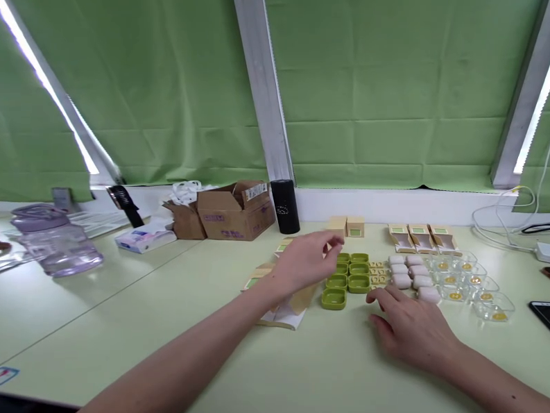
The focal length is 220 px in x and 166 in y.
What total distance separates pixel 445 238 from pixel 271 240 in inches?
19.54

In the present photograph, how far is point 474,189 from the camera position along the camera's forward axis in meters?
0.578

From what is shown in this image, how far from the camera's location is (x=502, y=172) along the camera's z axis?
0.530 metres

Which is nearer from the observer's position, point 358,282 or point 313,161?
point 358,282

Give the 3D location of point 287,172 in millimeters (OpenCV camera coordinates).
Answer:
(46, -164, 822)

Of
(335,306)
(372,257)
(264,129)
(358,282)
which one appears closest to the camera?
(335,306)

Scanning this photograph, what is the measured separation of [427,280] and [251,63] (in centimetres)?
87.4

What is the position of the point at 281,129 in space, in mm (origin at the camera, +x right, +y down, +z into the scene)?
(20, -336, 746)

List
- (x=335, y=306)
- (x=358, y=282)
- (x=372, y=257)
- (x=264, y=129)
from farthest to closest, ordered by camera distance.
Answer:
(x=264, y=129), (x=372, y=257), (x=358, y=282), (x=335, y=306)

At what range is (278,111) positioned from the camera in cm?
71.6

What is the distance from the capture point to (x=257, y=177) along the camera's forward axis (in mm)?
862

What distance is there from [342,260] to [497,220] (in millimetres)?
543

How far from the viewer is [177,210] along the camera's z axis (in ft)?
2.566

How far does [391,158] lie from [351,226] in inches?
13.55

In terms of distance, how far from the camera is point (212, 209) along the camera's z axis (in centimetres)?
70.9

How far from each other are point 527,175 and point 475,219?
0.757 feet

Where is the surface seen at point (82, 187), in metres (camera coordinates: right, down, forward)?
(-0.740, -0.110, 1.173)

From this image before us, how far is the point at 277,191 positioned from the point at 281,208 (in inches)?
2.77

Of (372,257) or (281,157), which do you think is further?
(281,157)

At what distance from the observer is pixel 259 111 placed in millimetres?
740

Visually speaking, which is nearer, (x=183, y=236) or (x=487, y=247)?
(x=487, y=247)

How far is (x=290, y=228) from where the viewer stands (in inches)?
28.83

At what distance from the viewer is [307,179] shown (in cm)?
84.3
